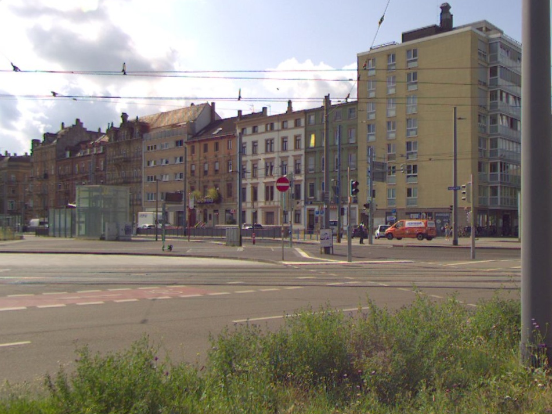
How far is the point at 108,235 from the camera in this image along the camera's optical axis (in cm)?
4491

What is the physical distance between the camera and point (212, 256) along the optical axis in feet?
75.4

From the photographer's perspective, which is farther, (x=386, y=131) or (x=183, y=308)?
(x=386, y=131)

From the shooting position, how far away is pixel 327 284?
13.4m

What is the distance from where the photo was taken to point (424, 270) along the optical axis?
17.2 metres

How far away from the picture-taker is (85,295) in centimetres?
1148

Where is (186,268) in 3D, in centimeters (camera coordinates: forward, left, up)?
(1744, 274, -181)

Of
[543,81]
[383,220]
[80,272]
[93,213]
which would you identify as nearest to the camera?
[543,81]

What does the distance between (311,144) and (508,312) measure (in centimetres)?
7430

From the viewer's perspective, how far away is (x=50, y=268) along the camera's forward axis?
17.4 meters

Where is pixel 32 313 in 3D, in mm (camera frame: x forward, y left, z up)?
(9193, 3894, -1641)

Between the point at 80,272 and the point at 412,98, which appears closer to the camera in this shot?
the point at 80,272

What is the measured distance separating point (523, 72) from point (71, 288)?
1028cm

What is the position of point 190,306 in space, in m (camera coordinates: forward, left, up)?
(10.00, 1.49, -1.67)

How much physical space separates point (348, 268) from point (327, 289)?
5422mm

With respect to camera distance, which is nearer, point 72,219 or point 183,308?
point 183,308

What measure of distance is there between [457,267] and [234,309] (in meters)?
10.8

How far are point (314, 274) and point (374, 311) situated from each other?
5.84 meters

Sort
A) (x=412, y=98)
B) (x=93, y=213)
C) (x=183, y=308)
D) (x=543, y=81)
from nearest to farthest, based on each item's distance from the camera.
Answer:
(x=543, y=81), (x=183, y=308), (x=93, y=213), (x=412, y=98)

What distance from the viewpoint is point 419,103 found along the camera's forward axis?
68.1 m

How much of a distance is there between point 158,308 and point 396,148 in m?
63.4

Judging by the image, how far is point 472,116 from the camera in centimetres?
6489

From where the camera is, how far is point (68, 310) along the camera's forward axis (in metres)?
9.50
